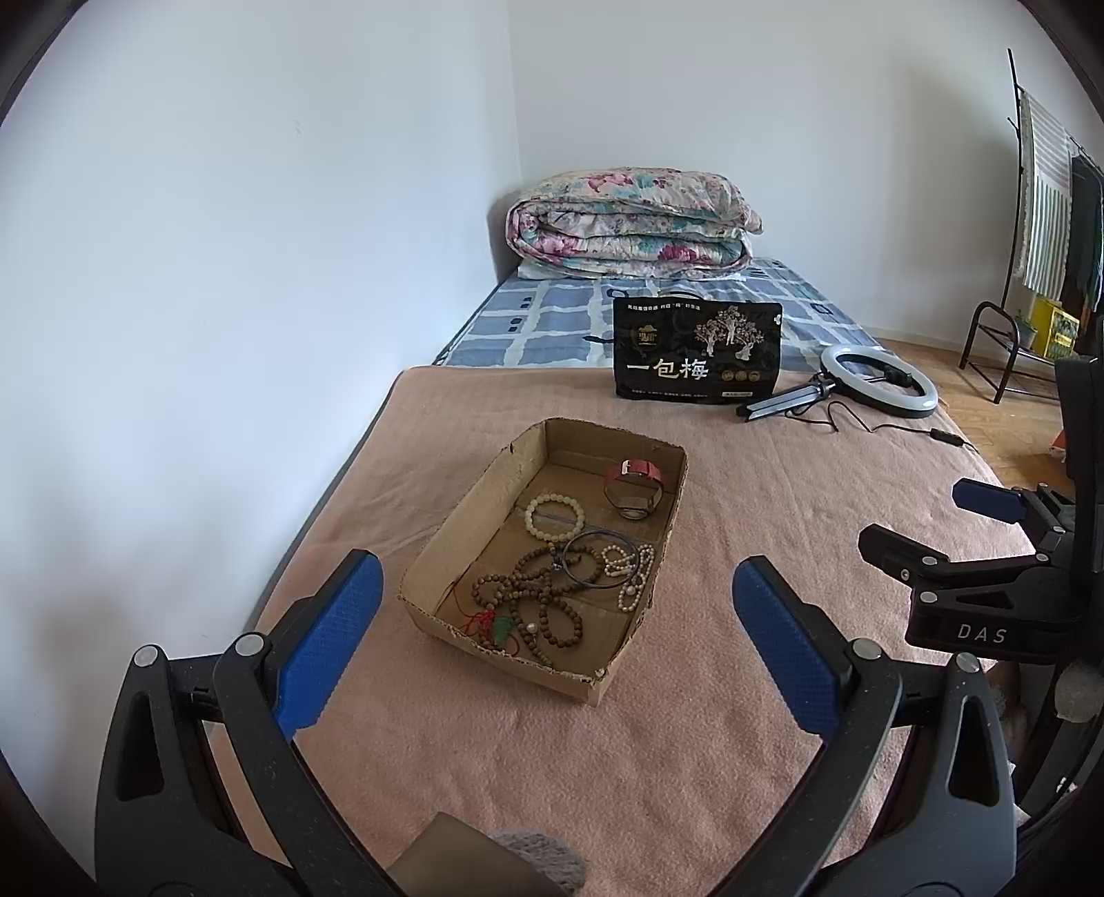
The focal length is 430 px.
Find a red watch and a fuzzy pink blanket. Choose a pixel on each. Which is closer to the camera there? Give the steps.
Red watch: at (638, 471), depth ~ 38.5 cm
Fuzzy pink blanket: at (661, 783), depth ~ 21.2 cm
Depths: 21.2 < 38.5
Closer to the camera: fuzzy pink blanket
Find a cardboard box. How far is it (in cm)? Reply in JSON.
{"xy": [561, 456], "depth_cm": 48.7}
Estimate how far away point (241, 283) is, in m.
0.32
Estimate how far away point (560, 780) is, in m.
0.22
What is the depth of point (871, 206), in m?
1.24
